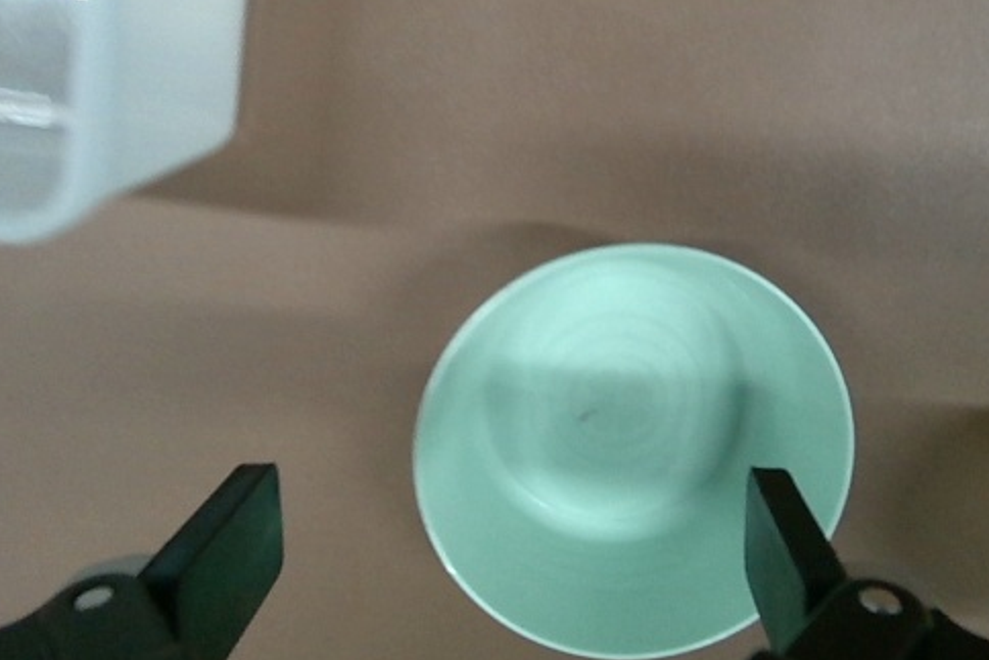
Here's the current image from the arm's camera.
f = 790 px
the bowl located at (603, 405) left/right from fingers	right: 2.4 cm
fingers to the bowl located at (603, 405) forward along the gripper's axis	9.1 cm
